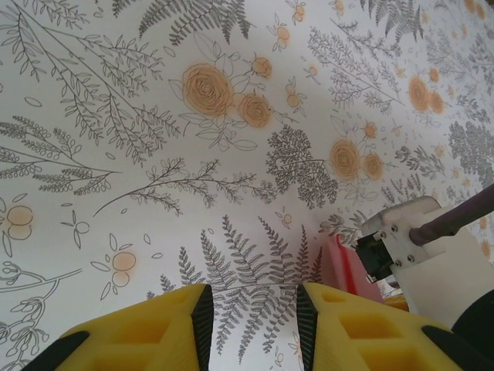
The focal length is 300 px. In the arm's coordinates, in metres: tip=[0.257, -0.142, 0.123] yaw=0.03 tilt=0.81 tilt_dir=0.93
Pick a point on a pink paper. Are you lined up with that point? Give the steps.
Pink paper: at (345, 267)
Going straight down, the gripper lands at: (156, 266)
Error right in the picture ~ 0.168 m
Error up in the picture ~ -0.013 m
Picture right, in the arm's axes = (cos(yaw), sin(yaw)) = (cos(0.03), sin(0.03)) = (1.000, 0.030)
Picture up, in the arm's axes = (-sin(yaw), cos(yaw)) = (-0.030, 1.000)
Move = error right * picture right + error up * picture up = 0.168 * (1.000, 0.030) + (-0.013) * (-0.030, 1.000) = (0.168, -0.008) m
New position = tip + move = (0.257, -0.142) + (0.168, -0.008) = (0.425, -0.150) m
Length of the move = sqrt(0.168**2 + (-0.008)**2) = 0.168 m
Lined up (within 0.02 m)? 0.168 >= 0.02, so no
